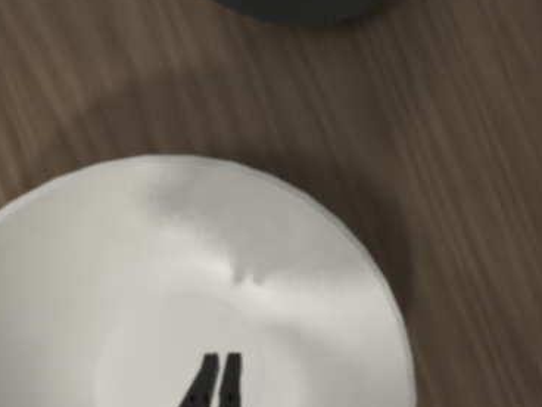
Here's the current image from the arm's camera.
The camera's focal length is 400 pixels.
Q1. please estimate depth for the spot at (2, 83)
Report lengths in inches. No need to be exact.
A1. 8 in

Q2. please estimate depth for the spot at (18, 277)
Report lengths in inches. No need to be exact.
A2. 6 in

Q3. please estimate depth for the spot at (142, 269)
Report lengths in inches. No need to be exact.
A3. 8 in

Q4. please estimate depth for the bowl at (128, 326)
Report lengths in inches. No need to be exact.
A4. 8 in

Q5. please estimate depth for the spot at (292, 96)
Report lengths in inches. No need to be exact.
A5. 9 in

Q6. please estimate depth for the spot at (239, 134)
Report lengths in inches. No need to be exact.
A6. 9 in

